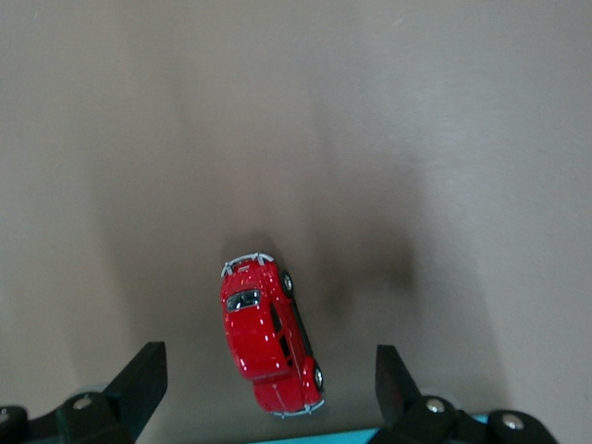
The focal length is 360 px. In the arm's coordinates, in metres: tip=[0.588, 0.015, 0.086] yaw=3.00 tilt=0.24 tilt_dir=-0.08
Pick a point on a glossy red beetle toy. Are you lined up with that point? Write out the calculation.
Glossy red beetle toy: at (269, 335)
Spot straight below the gripper: (309, 297)
Offset right in the image: about -0.017 m
Offset up in the image: about -0.010 m
Image right, in the arm's axes = (cos(yaw), sin(yaw)) = (cos(3.00), sin(3.00)) = (-0.990, 0.141)
Image up, in the arm's axes = (-sin(yaw), cos(yaw)) = (-0.141, -0.990)
Move = offset right * image right + offset up * image up = -0.017 * (-0.990, 0.141) + (-0.010) * (-0.141, -0.990) = (0.018, 0.008) m
Goal = tip + move = (0.588, 0.015) + (0.018, 0.008) = (0.606, 0.023) m
Distance to move = sqrt(0.018^2 + 0.008^2) = 0.01970 m
Lined up (within 0.02 m)? 0.01970 < 0.02, so yes
